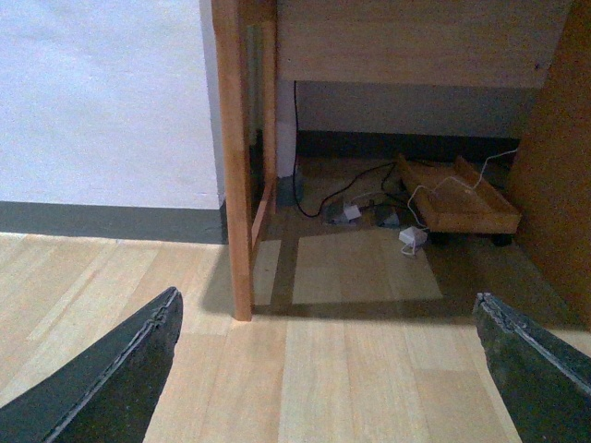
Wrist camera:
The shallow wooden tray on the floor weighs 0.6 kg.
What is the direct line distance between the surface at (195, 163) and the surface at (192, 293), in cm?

around 42.4 cm

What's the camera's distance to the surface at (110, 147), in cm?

around 107.9 cm

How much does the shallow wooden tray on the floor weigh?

0.6 kg

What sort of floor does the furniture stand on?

A light wood-look floor

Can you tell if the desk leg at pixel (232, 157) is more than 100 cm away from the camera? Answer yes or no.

no

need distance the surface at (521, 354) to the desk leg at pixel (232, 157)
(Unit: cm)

around 55.5 cm

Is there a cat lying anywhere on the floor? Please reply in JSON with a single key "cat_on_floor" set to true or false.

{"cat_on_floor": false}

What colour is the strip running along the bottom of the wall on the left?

The strip along the bottom of the wall is dark grey.

